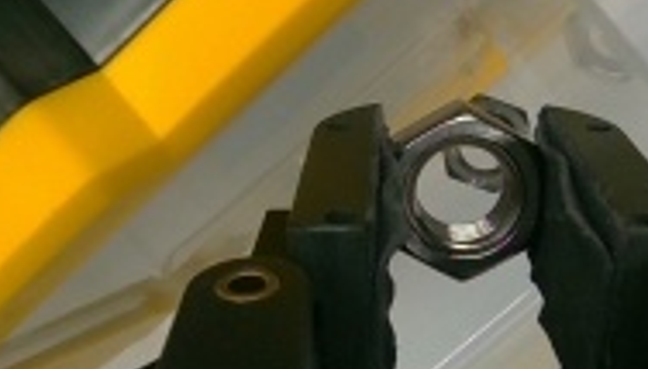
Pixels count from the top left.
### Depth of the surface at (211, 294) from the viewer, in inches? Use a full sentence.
Along the camera's viewing axis, the surface at (211, 294) is 3.1 in out.

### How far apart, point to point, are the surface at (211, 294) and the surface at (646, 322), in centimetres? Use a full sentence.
The vector from the surface at (211, 294) to the surface at (646, 322) has a length of 4.7 cm.

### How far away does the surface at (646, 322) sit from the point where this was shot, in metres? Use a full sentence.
From the viewpoint of this photo, the surface at (646, 322) is 0.078 m away.

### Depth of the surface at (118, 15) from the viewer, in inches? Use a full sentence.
From the viewpoint of this photo, the surface at (118, 15) is 4.1 in away.

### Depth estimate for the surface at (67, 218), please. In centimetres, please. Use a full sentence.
The surface at (67, 218) has a depth from the camera of 10.0 cm.

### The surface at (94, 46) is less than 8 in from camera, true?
yes

